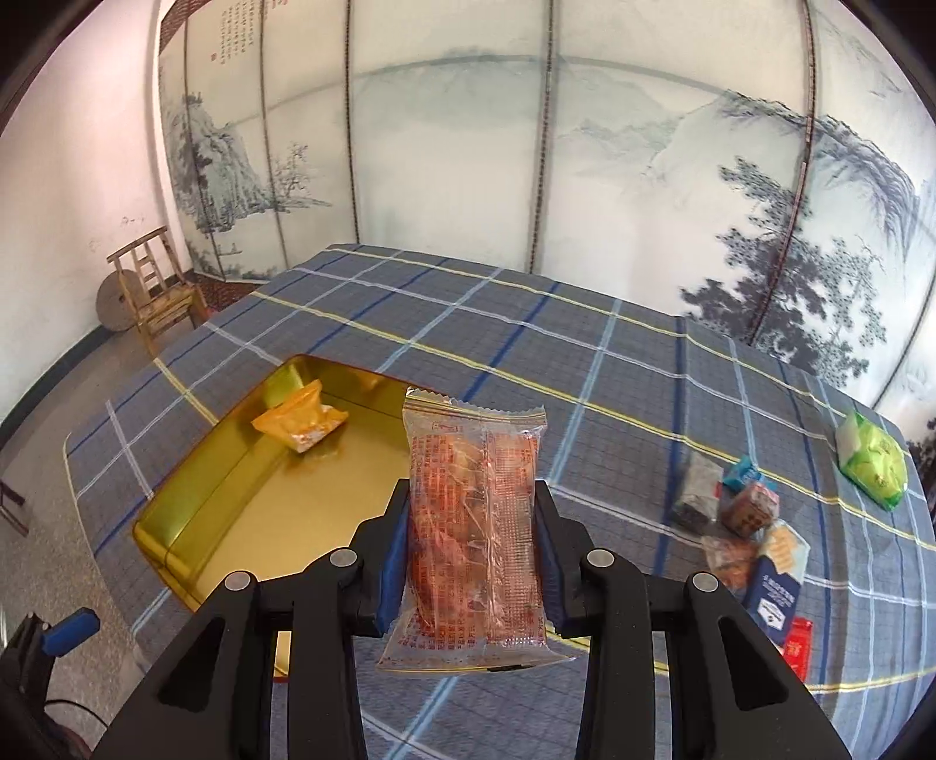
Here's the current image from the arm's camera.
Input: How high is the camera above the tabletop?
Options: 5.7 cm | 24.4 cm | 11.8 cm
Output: 24.4 cm
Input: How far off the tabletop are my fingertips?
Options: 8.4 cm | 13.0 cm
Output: 13.0 cm
